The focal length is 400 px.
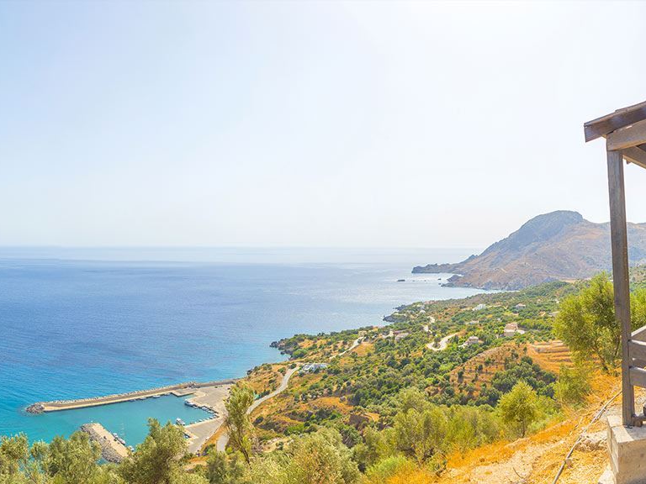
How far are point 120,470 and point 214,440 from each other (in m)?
22.9

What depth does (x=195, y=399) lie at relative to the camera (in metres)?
49.9

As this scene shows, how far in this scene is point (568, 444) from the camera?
668 cm

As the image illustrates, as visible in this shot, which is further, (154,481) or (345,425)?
(345,425)

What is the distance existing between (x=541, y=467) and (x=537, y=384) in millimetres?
20668

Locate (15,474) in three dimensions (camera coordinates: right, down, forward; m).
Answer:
(-14.09, 10.69, 19.02)

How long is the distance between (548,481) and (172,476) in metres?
15.0

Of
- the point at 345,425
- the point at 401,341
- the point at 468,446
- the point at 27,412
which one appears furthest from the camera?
the point at 401,341

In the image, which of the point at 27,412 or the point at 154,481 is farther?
the point at 27,412

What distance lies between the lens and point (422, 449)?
1453cm

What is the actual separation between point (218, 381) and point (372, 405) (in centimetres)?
3286

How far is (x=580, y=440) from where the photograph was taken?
5.93 m

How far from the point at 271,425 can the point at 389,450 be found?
22450 millimetres

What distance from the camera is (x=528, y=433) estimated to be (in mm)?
10869

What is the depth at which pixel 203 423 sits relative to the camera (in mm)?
42425

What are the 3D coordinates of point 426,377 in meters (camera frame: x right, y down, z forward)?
(9.25, 12.02, 35.32)

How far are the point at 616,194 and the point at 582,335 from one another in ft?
40.3

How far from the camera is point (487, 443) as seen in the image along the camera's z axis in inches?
495

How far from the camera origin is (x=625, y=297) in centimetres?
421

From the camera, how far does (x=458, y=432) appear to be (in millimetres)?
14041

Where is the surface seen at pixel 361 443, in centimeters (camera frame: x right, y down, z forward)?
(222, 1149, 2290)

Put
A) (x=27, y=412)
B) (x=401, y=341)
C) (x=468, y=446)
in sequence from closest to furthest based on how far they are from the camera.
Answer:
(x=468, y=446) < (x=27, y=412) < (x=401, y=341)
